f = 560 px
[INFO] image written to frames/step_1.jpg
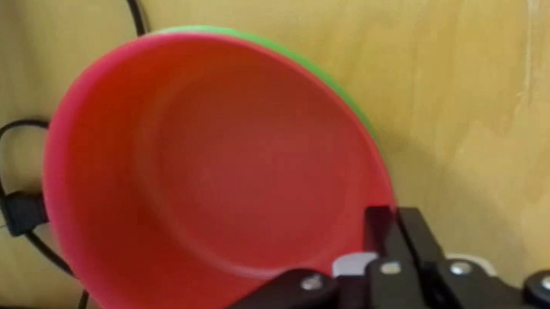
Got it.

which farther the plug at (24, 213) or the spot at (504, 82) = The plug at (24, 213).
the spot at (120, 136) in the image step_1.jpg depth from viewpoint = 210 millimeters.
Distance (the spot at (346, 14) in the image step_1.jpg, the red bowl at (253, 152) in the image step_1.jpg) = 78 millimeters.
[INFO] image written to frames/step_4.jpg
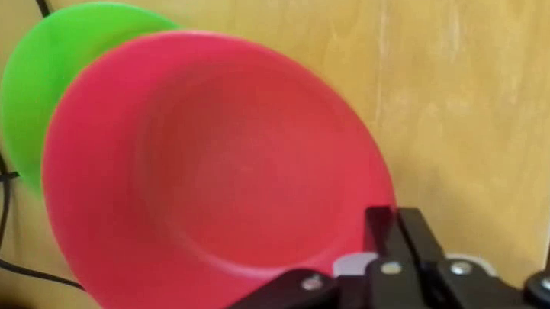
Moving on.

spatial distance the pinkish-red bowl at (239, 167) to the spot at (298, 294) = 116 millimeters.
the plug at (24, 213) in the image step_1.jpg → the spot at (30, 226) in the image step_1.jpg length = 9 millimeters.
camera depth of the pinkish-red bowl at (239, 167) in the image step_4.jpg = 226 millimeters.
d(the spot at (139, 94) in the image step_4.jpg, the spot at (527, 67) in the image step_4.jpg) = 178 millimeters.
